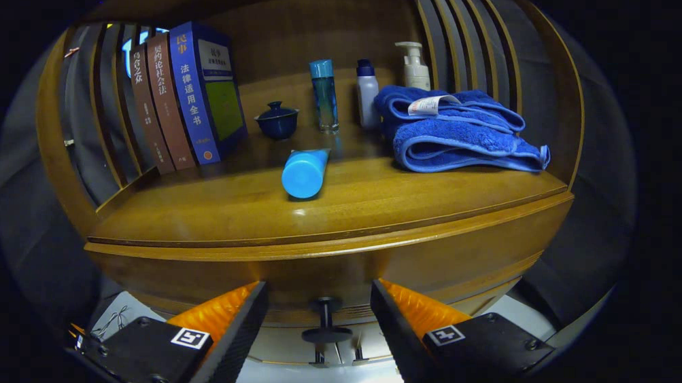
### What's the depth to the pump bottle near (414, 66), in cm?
Looks like 30.5 cm.

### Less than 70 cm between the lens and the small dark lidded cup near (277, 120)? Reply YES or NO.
YES

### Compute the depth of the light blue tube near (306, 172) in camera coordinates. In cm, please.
15.4 cm or so.

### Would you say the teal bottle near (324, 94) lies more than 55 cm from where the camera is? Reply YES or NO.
NO

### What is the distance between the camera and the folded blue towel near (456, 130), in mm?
Close to 168 mm.

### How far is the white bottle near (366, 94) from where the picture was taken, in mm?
Close to 314 mm.

